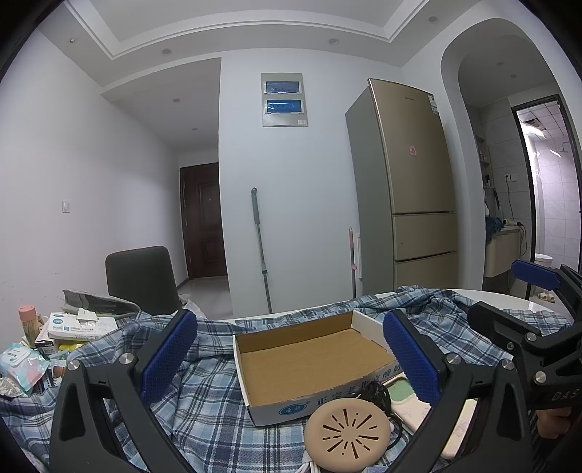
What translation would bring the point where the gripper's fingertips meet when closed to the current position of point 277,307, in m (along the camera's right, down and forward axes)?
(-0.091, 0.396, 1.394)

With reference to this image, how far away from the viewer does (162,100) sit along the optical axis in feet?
5.827

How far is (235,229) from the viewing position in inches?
57.31

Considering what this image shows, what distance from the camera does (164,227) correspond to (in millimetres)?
3096

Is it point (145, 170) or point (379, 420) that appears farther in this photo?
point (145, 170)

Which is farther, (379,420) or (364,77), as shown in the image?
(364,77)

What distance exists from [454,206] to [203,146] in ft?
13.022

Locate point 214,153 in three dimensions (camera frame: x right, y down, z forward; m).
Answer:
(-1.446, -1.757, 3.830)

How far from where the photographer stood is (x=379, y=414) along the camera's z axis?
0.513 feet

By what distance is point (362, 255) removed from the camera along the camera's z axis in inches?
60.89

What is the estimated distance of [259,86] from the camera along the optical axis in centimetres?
137.4

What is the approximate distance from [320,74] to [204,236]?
3365 mm

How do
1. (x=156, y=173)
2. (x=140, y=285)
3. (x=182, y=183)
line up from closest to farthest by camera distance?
(x=140, y=285) → (x=156, y=173) → (x=182, y=183)

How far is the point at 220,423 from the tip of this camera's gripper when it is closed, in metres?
0.206

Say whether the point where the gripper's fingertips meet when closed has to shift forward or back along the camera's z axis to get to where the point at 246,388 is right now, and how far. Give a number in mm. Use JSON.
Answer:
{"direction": "forward", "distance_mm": 125}

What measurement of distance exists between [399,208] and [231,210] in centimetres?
103.8

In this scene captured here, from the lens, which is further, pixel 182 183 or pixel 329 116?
pixel 182 183

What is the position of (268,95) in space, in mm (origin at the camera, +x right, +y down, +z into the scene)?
(-168, -1122, 1388)

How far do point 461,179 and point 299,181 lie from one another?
122.5cm

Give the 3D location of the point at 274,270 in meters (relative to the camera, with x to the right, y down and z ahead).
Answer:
(-0.113, 0.168, 1.506)

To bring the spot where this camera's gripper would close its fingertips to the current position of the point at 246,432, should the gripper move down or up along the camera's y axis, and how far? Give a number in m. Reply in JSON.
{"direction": "down", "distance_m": 0.176}

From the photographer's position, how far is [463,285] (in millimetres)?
1299

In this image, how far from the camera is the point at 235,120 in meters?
1.388

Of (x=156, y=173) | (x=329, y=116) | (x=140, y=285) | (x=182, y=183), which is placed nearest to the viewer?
(x=140, y=285)

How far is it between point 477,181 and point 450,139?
1.258 feet

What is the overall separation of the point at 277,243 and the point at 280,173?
1.573ft

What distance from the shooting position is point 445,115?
1.213 m
